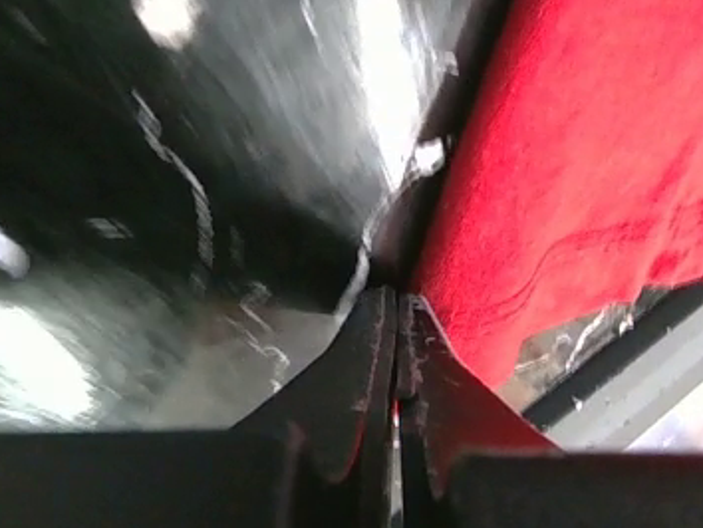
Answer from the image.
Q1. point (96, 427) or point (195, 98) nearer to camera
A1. point (195, 98)

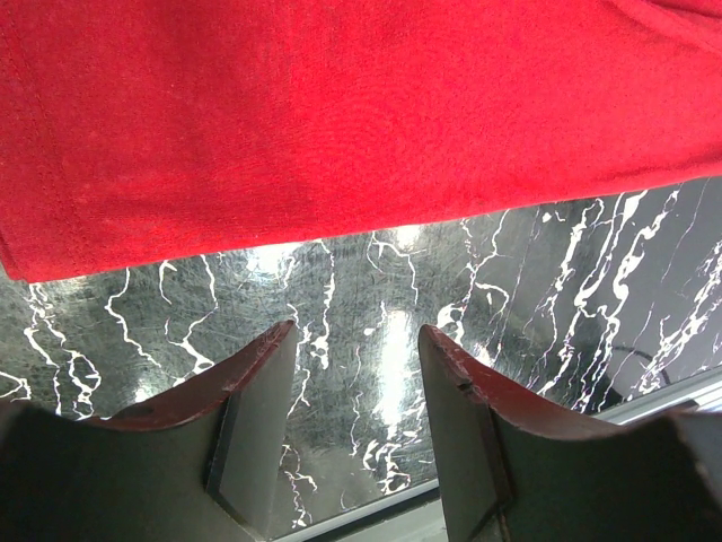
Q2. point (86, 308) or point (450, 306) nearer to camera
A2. point (86, 308)

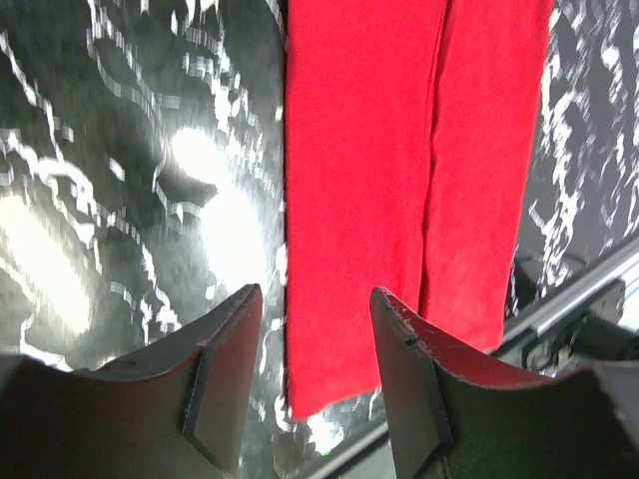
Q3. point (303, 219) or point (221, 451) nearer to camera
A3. point (221, 451)

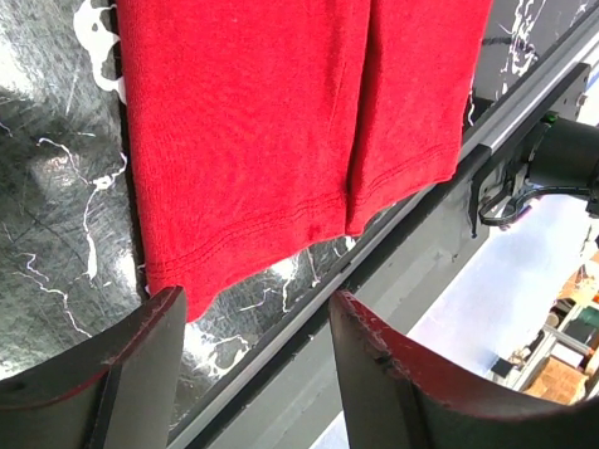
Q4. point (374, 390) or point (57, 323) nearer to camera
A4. point (374, 390)

